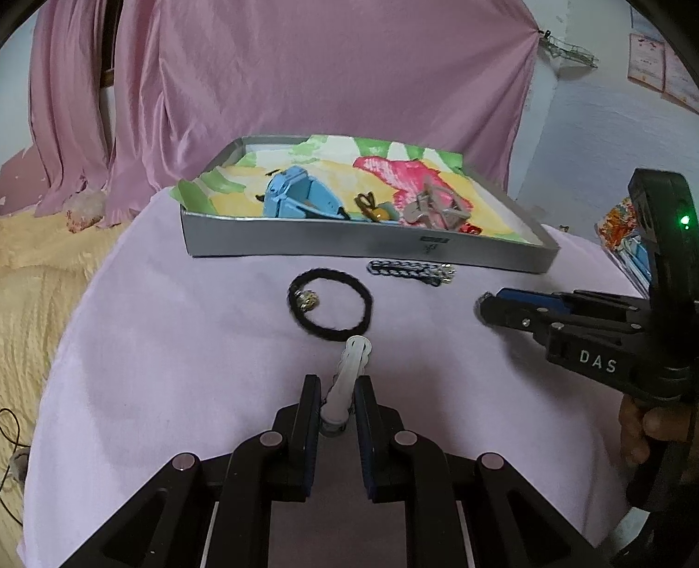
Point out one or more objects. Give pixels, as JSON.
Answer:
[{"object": "pale hair clip", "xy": [348, 373]}]

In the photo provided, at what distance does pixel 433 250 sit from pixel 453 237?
0.019m

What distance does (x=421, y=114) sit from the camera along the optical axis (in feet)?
2.939

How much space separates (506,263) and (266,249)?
209mm

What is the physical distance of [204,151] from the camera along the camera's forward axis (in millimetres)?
729

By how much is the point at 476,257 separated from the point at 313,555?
0.770 ft

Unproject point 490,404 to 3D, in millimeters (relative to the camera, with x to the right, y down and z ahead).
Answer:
(82, 66, 139)

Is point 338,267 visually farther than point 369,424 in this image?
Yes

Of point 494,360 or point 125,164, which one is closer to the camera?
point 494,360

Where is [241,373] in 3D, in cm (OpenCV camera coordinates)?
(-5.4, 4.4, 13.0)

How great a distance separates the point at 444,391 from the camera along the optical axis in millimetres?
142

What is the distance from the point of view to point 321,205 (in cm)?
24.1

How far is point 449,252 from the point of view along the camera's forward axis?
8.58 inches

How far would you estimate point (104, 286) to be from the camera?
152 mm

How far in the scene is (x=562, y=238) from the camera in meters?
0.373

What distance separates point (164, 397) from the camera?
4.32 inches

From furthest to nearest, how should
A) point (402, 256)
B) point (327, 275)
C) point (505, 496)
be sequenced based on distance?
point (402, 256), point (327, 275), point (505, 496)

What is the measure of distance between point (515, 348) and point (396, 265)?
107 mm
